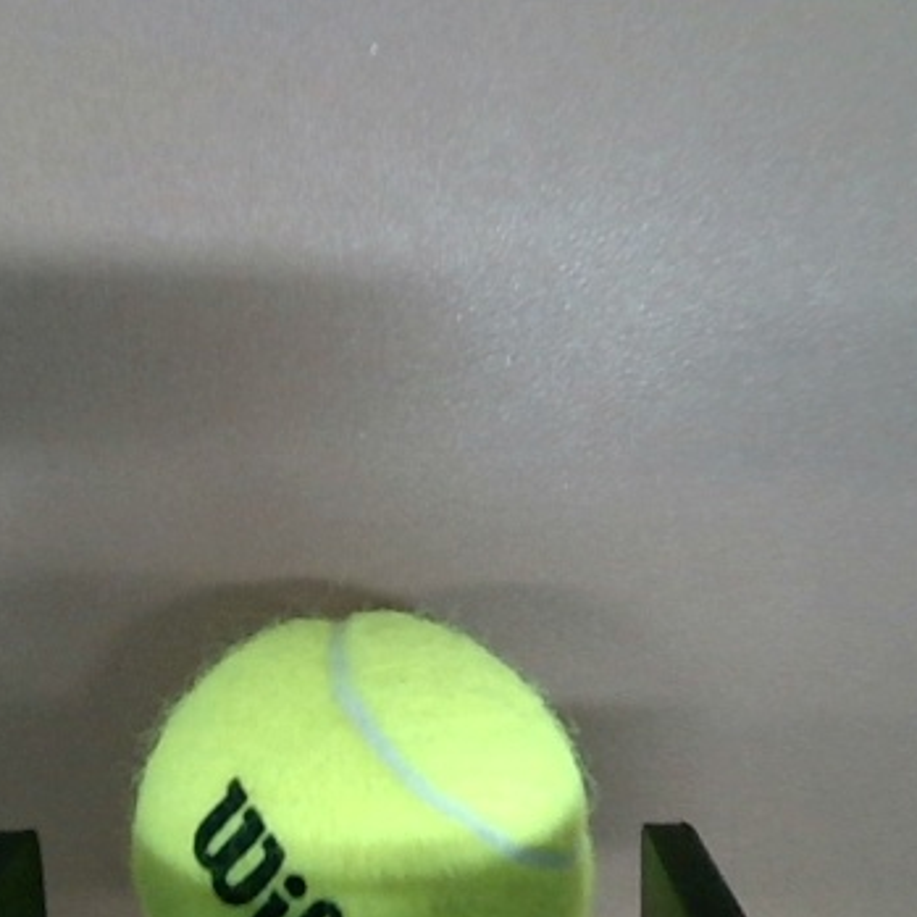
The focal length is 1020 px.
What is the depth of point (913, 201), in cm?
17.9
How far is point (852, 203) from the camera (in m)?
0.18
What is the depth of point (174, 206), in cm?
16.8
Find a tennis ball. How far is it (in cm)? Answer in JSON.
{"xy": [361, 844], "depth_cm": 12.7}
